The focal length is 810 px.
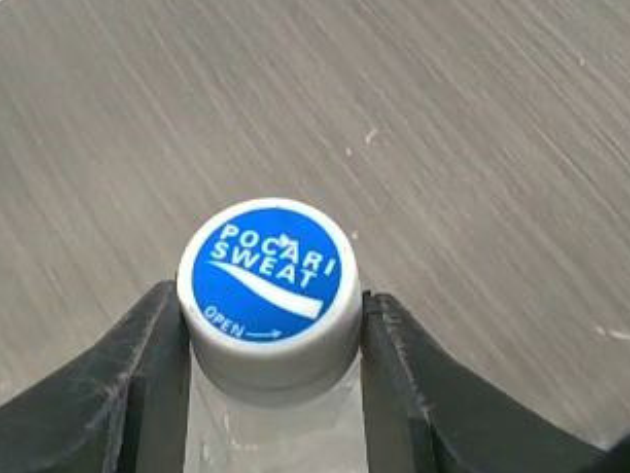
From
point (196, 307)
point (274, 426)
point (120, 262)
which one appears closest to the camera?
point (196, 307)

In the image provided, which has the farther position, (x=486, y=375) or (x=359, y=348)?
(x=486, y=375)

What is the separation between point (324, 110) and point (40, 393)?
439 millimetres

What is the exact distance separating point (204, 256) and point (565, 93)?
1.421ft

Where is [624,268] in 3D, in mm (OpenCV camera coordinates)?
(181, 18, 476)

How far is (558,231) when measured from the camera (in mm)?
485

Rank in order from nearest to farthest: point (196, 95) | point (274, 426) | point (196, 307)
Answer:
point (196, 307), point (274, 426), point (196, 95)

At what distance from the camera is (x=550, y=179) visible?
1.624ft

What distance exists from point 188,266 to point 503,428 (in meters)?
0.060

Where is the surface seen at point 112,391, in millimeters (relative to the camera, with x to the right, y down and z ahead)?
(-24, 18, 93)

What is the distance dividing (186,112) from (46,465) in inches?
18.65

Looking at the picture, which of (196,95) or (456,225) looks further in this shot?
(196,95)

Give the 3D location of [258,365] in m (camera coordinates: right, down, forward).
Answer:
(-0.009, 0.019, 0.122)

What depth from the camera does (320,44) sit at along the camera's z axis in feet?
1.751

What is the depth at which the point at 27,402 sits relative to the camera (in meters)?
0.091

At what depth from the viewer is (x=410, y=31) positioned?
53.2 centimetres

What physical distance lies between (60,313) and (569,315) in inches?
11.90

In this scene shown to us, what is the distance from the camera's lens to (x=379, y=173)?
504 mm

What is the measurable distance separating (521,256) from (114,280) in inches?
9.71

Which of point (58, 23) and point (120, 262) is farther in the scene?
point (58, 23)

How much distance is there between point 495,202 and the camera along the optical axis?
49.3cm

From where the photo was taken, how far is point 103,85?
1.757 ft

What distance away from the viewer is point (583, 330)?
1.531 ft
